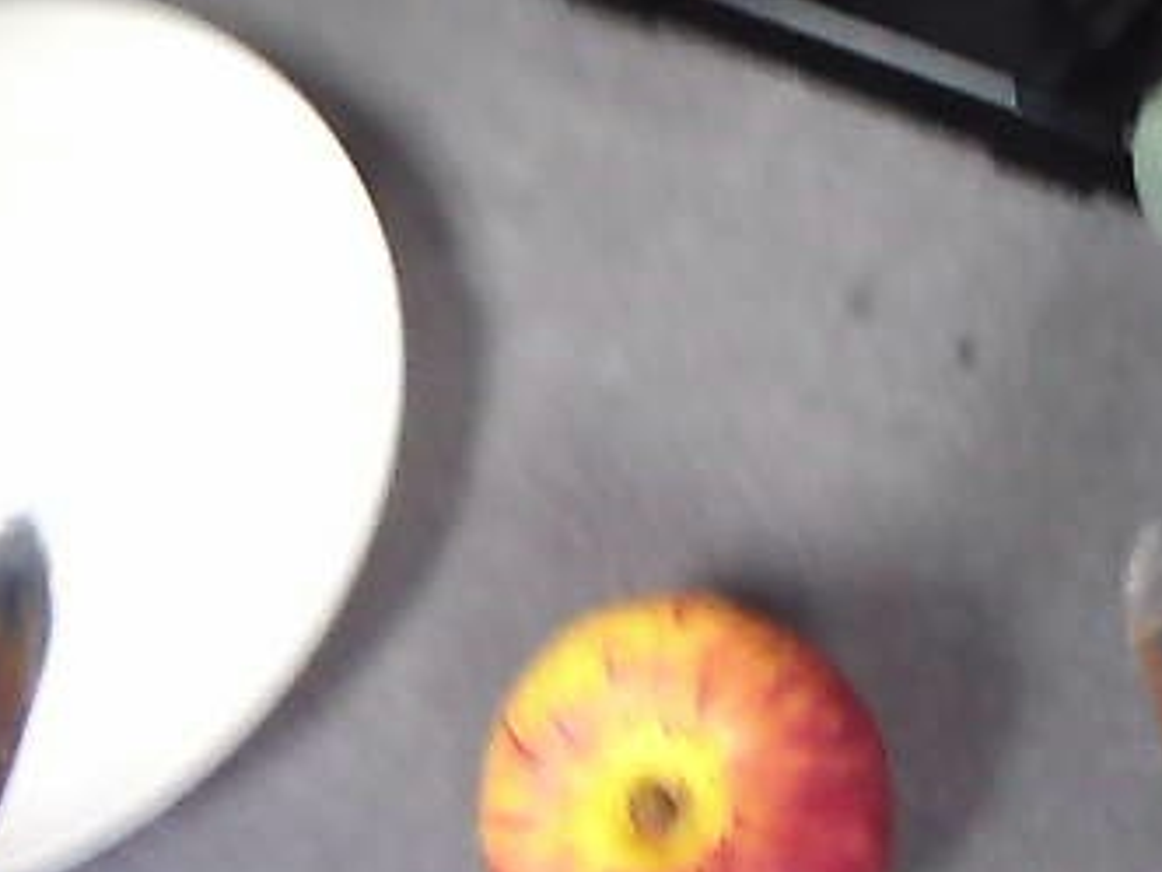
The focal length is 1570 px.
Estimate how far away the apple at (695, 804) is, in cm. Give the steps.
True size: about 6.6 cm
Opposite edges: (484, 759), (891, 846)
Apparent size = sqrt((891 - 484)^2 + (846 - 759)^2) = 416 px
Distance = focal length * true size / apparent size = 1570 * 6.6 / 416 = 24.9 cm
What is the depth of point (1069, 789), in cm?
29.9
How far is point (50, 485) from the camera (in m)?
0.340
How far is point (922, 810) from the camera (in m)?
0.301
